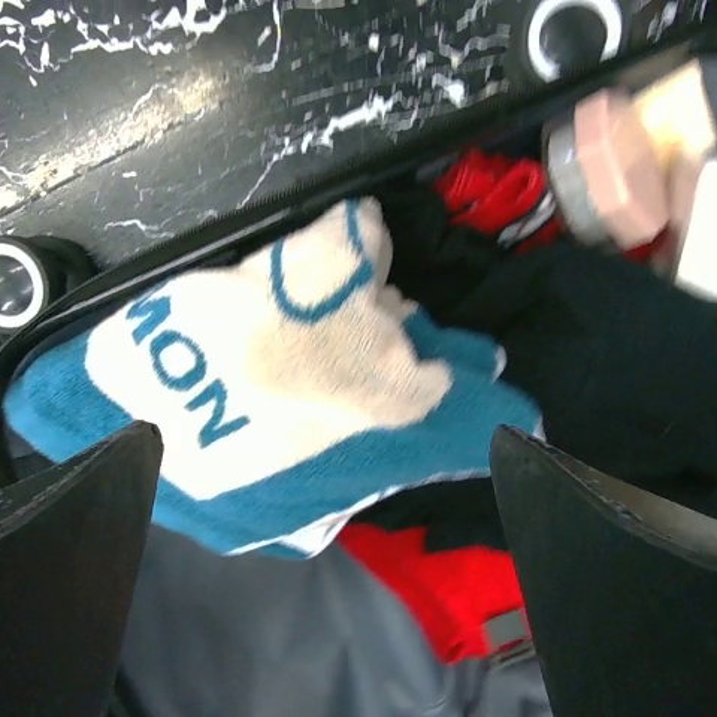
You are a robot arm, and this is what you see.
Question: Estimate the left/right move needed to align the gripper with the red garment seen at (495, 194). Use centimeters.
Answer: Right by 7.5 cm

Question: Quick one: depth of the red garment seen at (495, 194)? Use centimeters.
Answer: About 25.8 cm

Question: is the red cloth seen at (451, 590) left of the jaws
Answer: No

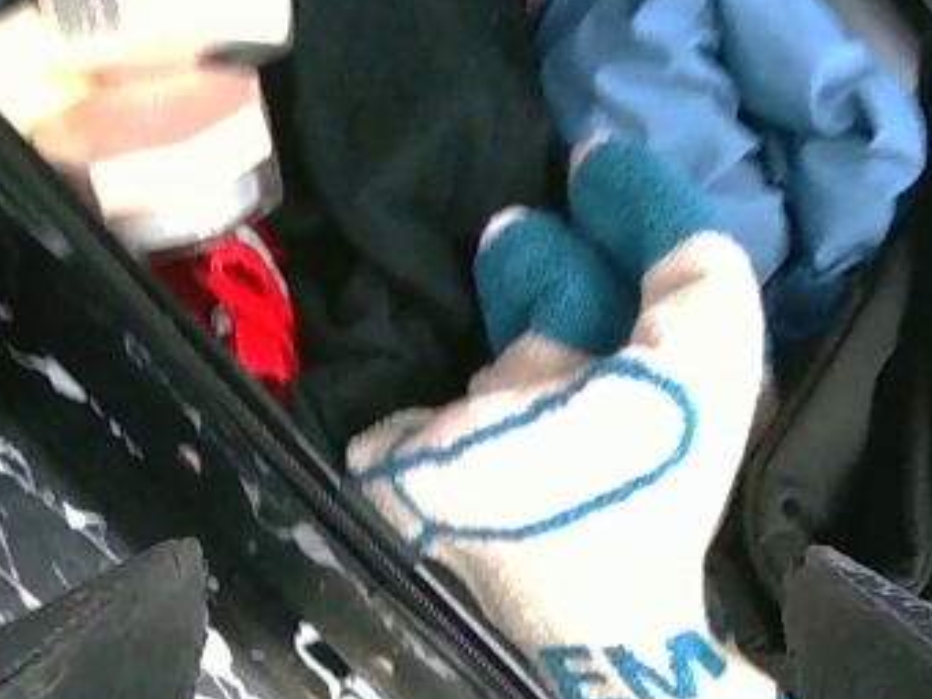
Question: Estimate the left/right move needed to align the gripper with the black garment seen at (407, 108). Use centimeters.
Answer: Left by 2.7 cm

Question: Quick one: depth of the black garment seen at (407, 108)? Use centimeters.
Answer: About 30.3 cm

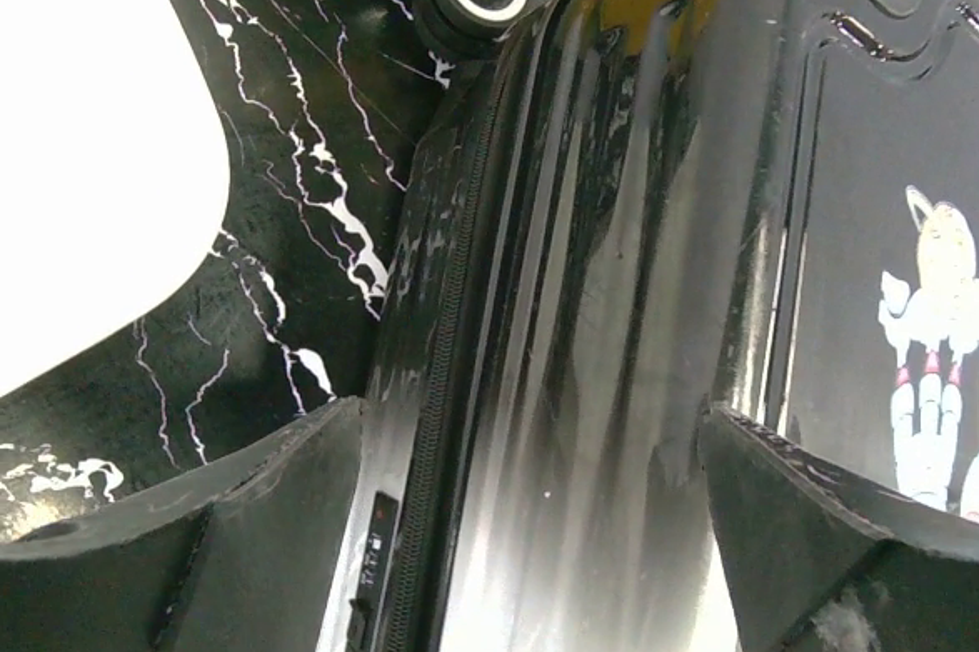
Question: Estimate the left/right move needed to align the gripper with the luggage seen at (724, 179). Use centimeters.
Answer: Right by 4.8 cm

Question: Quick one: depth of the luggage seen at (724, 179)? Use centimeters.
Answer: About 16.0 cm

